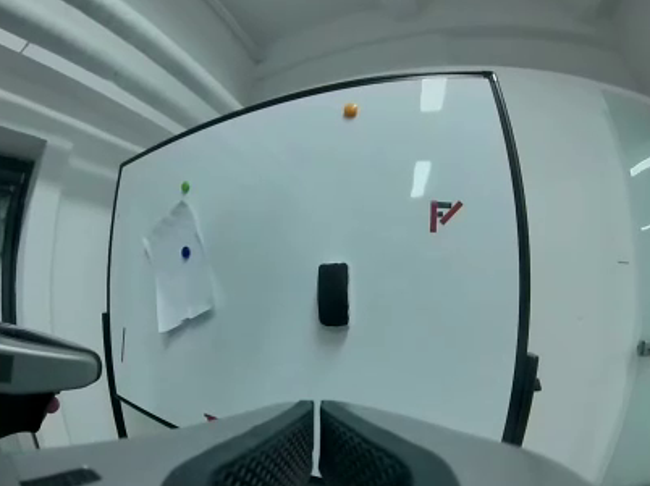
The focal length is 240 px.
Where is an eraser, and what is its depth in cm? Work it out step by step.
Position in the image: (333, 294)
Endpoints: (333, 262), (333, 326)
Size in pixels = 326 − 262 = 64 px
Physical size ≈ 11.5 cm
Depth = focal length × physical size / size in pixels = 240 × 11.5 / 64 = 43.1 cm
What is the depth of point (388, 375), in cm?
42.0
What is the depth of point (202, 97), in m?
0.817
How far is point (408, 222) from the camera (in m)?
0.420
